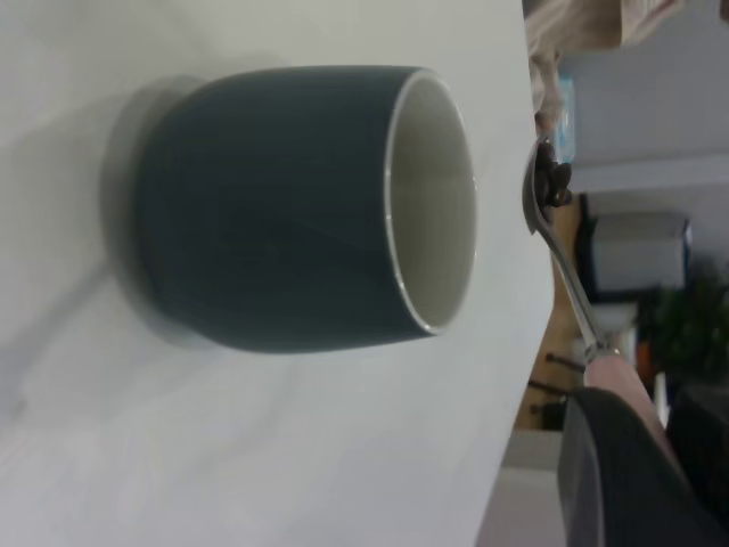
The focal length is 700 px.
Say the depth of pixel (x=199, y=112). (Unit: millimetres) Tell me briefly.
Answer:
Seen from the camera, pixel (x=199, y=112) lies at a depth of 217 millimetres.
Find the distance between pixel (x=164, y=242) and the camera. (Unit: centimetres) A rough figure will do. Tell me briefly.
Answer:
From where the picture was taken, pixel (x=164, y=242) is about 22 centimetres away.
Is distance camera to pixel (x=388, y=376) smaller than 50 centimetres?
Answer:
yes
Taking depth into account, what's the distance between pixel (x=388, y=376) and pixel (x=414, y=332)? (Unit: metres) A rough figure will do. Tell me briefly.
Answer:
Measured point to point, pixel (x=388, y=376) and pixel (x=414, y=332) are 0.21 metres apart.
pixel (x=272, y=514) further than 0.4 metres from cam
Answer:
no
